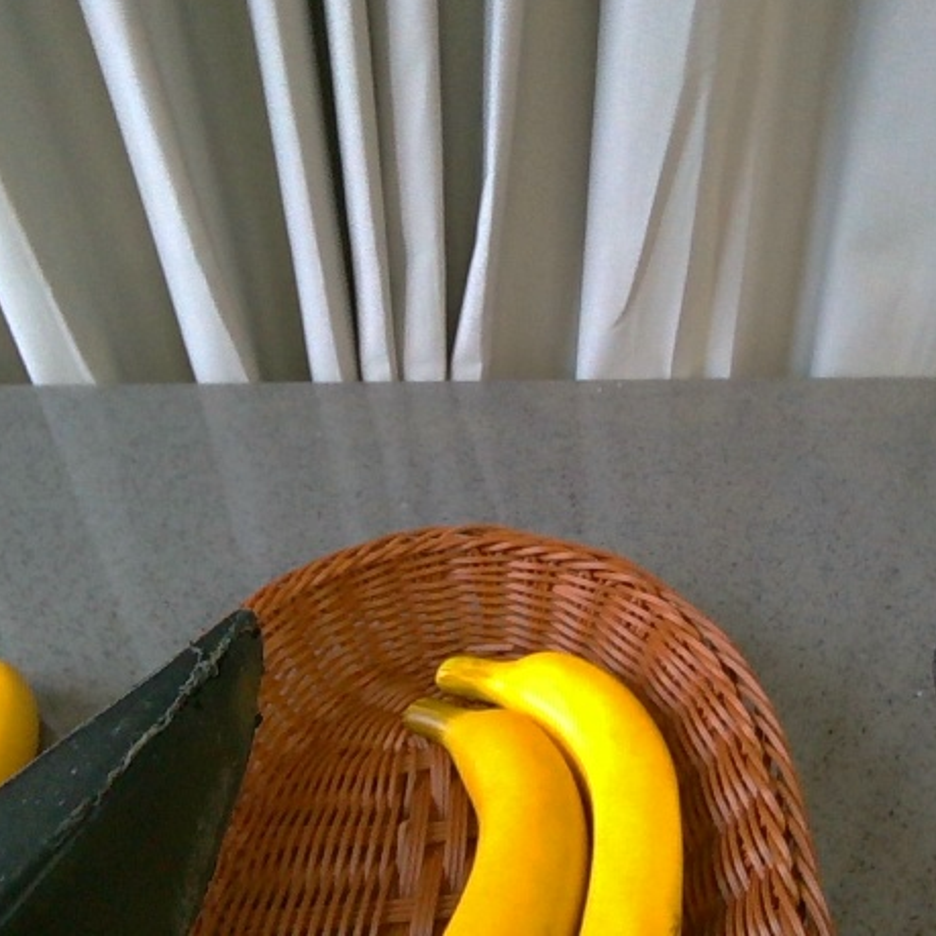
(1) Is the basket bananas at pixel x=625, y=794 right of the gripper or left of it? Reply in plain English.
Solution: Measured against the claw, the basket bananas at pixel x=625, y=794 lies right.
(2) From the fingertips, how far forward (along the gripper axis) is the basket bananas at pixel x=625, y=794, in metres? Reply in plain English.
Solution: The fingertips would come level with the basket bananas at pixel x=625, y=794 after a forward move of 0.109 m.
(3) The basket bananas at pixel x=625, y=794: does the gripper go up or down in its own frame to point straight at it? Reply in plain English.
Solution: In the gripper frame, pointing straight at the basket bananas at pixel x=625, y=794 requires the gripper to move down.
